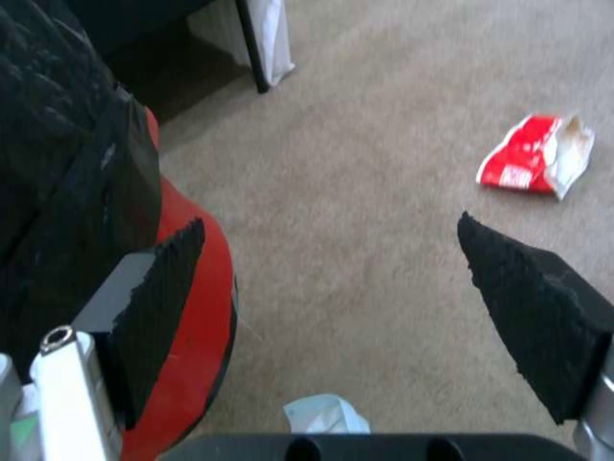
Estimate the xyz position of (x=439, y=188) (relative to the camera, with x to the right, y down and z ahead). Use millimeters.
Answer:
(211, -52, 495)

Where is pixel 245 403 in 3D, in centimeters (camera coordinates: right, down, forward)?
(-7.6, 15.9, 38.3)

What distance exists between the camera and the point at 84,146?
0.530ft

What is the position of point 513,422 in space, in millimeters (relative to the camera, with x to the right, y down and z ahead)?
(210, 145, 315)

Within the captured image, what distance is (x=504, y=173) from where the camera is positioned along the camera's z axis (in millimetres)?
447

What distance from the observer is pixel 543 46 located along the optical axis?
25.32 inches

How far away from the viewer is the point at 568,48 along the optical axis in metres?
0.620

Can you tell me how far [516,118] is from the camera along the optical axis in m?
0.543

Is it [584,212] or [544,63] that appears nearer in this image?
[584,212]

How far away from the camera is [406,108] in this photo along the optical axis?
628 millimetres

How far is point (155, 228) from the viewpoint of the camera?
8.09 inches

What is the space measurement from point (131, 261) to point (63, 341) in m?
0.027

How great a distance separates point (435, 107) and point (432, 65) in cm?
13.1

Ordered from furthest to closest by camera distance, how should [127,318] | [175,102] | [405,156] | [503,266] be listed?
[175,102], [405,156], [503,266], [127,318]

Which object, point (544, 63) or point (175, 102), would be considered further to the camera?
point (175, 102)

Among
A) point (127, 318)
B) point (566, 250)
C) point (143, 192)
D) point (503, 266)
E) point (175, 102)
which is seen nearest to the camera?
point (127, 318)

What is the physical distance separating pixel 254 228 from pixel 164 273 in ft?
1.464

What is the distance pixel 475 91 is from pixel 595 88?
186 mm

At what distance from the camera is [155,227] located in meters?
0.206

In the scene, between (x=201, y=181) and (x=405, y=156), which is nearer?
(x=405, y=156)

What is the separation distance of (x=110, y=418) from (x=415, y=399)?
339 mm

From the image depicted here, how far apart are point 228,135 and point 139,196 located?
0.550 metres

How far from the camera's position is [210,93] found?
0.851 metres
